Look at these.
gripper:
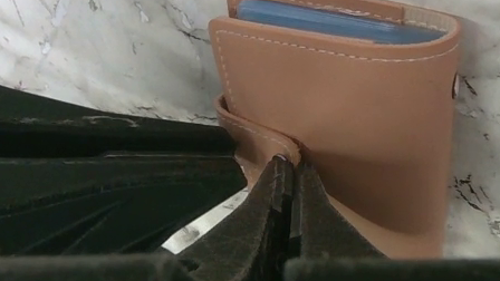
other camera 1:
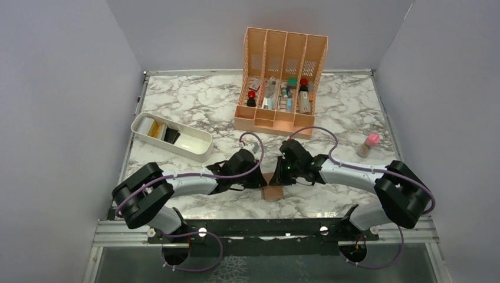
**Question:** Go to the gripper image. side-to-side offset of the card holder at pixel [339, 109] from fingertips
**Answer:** Right 0.012 metres

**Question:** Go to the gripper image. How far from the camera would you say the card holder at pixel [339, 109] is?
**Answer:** About 0.131 metres

